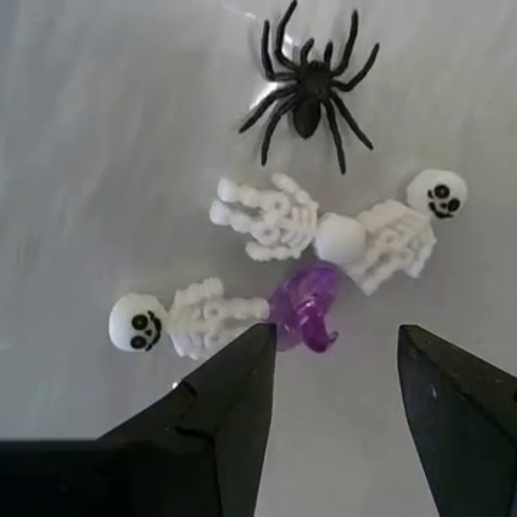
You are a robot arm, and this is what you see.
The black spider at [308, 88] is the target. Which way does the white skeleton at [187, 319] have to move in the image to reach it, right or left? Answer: right
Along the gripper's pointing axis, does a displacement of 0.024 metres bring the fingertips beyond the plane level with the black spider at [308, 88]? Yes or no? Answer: yes
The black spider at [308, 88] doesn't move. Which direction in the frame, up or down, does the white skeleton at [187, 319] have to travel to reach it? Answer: up
